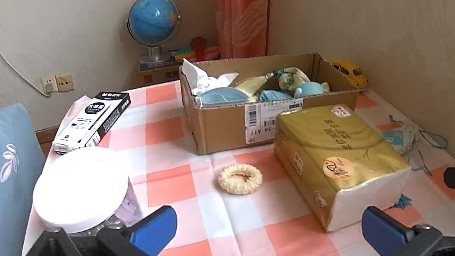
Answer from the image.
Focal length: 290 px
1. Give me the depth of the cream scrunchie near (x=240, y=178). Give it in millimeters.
320 mm
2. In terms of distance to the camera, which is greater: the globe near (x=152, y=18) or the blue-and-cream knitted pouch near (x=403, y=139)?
the globe
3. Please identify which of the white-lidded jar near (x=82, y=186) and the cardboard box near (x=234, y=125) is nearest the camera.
the white-lidded jar
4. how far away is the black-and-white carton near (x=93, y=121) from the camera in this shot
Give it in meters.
0.371 m
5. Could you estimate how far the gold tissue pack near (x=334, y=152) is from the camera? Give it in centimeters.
27.0 cm
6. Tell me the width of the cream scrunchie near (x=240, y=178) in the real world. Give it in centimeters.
5.1 cm
